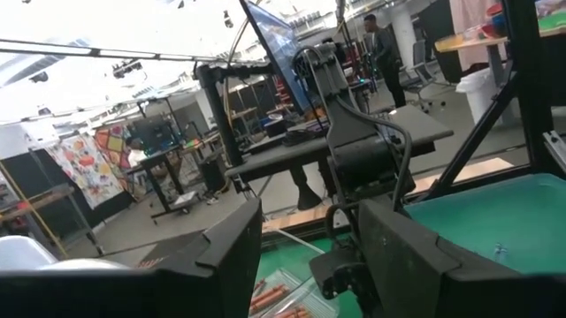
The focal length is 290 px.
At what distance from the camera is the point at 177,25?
4090 millimetres

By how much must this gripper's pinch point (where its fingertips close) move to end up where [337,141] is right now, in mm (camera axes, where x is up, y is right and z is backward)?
(43, 52, -236)

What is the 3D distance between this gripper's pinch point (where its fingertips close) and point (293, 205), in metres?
2.947

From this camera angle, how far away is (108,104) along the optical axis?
484.2 cm

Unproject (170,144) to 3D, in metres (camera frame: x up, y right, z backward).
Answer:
(0.251, -1.681, -4.168)

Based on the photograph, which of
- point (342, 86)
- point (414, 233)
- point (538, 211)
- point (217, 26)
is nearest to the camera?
point (414, 233)

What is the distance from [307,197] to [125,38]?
3177mm

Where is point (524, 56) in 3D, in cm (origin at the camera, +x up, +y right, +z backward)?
(18.6, 42.5, -50.3)

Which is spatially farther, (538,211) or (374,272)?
(538,211)

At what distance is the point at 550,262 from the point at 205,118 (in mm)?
5013

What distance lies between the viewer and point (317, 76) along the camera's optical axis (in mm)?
423

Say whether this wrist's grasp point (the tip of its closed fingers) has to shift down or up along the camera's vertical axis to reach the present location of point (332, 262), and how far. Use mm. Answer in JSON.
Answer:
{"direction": "down", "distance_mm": 109}

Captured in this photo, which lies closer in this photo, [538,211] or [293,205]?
[538,211]

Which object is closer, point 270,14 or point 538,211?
point 538,211

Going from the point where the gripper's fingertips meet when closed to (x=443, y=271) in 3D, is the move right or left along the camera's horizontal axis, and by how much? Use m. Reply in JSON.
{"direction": "right", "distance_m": 0.022}

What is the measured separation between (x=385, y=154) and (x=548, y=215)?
37.7 centimetres

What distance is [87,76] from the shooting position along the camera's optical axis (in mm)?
4684

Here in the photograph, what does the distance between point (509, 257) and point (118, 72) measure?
5588 mm

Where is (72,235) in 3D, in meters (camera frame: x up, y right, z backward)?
(-0.967, -2.783, -3.709)

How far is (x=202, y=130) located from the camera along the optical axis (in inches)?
197.56

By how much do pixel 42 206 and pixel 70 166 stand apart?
1145 millimetres

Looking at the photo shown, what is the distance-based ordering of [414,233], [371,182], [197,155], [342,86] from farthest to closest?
[197,155], [342,86], [371,182], [414,233]

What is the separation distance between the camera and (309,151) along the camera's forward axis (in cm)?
98.2

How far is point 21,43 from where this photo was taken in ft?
9.697

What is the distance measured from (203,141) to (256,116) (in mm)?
966

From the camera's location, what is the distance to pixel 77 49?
3.336 meters

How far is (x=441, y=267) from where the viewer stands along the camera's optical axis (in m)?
0.060
